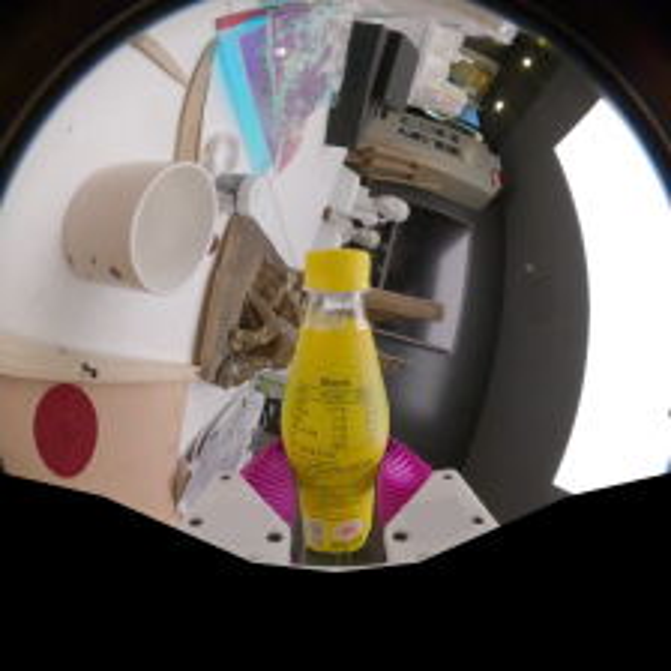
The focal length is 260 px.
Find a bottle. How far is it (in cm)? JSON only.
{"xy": [334, 405], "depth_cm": 10.5}
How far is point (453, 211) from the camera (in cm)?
263.4
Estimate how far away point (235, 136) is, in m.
0.236
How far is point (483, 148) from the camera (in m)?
2.282
